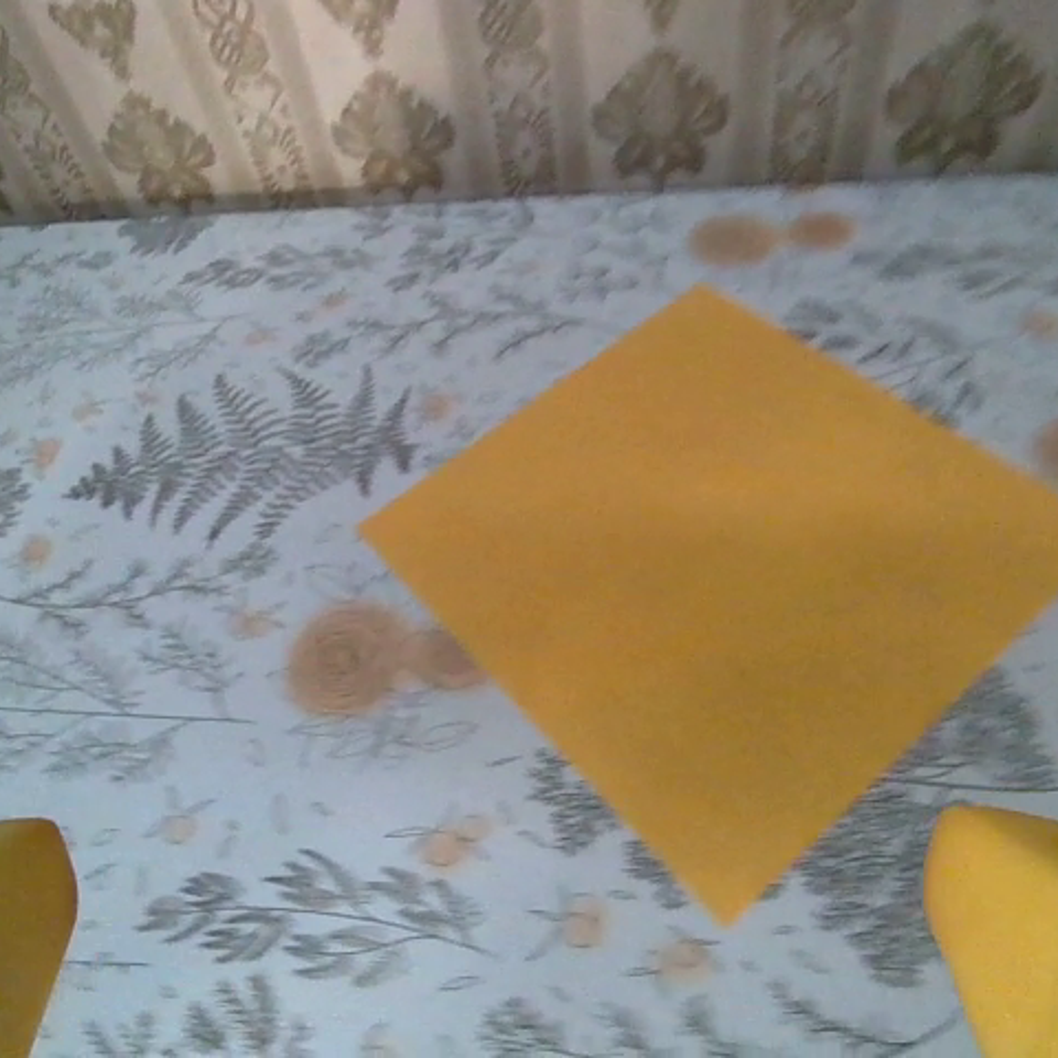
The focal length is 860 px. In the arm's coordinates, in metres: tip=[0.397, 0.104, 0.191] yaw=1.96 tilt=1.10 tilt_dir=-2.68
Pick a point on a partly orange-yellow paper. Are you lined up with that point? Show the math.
Partly orange-yellow paper: pixel (726, 563)
Where the gripper would land if it went straight down: (598, 1050)
Gap right in the image ≈ 0.061 m
Gap up in the image ≈ 0.150 m
Image right, in the arm's axes = (cos(yaw), sin(yaw)) = (cos(1.96), sin(1.96)) = (-0.379, 0.925)
Image up, in the arm's axes = (-sin(yaw), cos(yaw)) = (-0.925, -0.379)
Move = gap right * image right + gap up * image up = 0.061 * (-0.379, 0.925) + 0.150 * (-0.925, -0.379) = (-0.162, 0.000) m
New position = tip + move = (0.397, 0.104) + (-0.162, 0.000) = (0.235, 0.104) m
Distance to move = sqrt((-0.162)^2 + 0.000^2) = 0.162 m
Lined up (within 0.02 m)? 0.162 >= 0.02, so no
